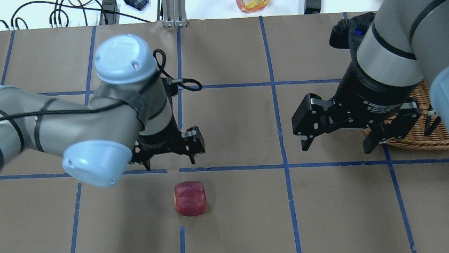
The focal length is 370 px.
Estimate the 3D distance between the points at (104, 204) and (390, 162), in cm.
66.6
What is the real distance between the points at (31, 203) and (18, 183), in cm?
6.6
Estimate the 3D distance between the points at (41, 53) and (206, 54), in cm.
46.4
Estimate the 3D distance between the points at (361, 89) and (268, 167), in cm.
46.2
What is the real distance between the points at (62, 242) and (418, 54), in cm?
73.0
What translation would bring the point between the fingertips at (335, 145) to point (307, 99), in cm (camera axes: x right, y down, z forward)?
-7.0, -5.4, -7.9
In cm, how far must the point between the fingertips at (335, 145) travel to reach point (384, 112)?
13.4
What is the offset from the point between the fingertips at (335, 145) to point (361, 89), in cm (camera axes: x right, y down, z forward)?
-3.4, -5.1, -14.7
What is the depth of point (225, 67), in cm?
99.8
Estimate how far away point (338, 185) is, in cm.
84.4
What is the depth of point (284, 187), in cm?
85.3
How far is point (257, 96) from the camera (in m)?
0.95
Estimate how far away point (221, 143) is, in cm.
90.7
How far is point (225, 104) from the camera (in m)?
0.95
